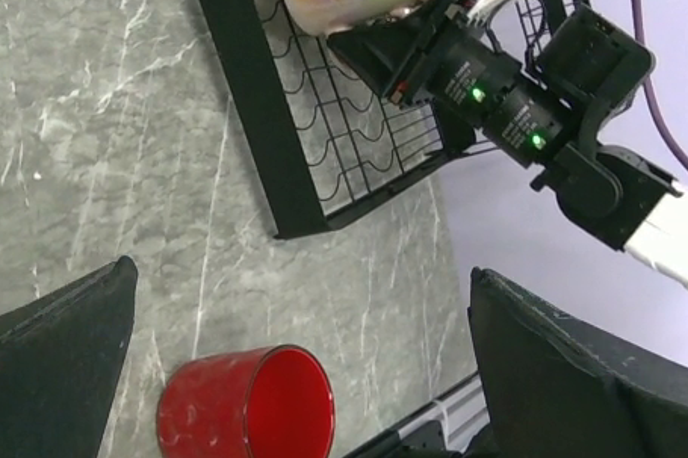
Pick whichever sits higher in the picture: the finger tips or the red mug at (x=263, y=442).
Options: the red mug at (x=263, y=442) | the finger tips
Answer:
the finger tips
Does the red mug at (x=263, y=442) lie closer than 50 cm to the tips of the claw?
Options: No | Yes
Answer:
Yes
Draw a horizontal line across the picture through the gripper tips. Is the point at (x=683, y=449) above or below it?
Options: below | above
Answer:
below
